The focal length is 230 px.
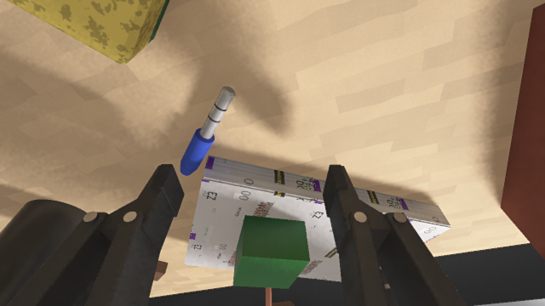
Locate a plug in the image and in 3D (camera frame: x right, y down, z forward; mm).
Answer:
(205,133), at (-33, -9, 115)

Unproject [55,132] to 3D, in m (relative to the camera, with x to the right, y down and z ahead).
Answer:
(-0.114, -0.011, 0.123)

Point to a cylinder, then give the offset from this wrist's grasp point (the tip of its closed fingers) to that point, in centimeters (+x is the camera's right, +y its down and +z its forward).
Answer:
(32,241), offset (-13.7, 4.1, 2.3)

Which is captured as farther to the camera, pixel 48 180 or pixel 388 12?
pixel 48 180

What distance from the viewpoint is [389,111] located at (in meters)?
0.118

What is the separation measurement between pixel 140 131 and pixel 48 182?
0.277ft

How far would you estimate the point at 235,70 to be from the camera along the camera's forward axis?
10.2 centimetres

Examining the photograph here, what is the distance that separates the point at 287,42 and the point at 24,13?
0.098m

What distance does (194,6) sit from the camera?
85 mm

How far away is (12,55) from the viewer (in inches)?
3.79

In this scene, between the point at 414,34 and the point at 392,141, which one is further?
the point at 392,141

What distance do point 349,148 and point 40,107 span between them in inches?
6.26

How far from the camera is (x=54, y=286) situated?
0.074m

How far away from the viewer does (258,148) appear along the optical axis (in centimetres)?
13.4

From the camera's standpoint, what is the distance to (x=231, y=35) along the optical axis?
9.2cm

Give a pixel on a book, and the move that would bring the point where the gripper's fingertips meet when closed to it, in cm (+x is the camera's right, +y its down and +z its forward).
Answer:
[283, 201], offset (1.7, 1.5, 1.8)

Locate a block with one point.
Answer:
(270, 252)

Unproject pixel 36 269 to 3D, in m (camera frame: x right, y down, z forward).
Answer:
(-0.140, 0.069, 0.139)

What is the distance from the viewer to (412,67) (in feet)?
0.337

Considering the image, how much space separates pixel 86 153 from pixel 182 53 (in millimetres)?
89

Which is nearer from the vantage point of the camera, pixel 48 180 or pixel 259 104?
pixel 259 104
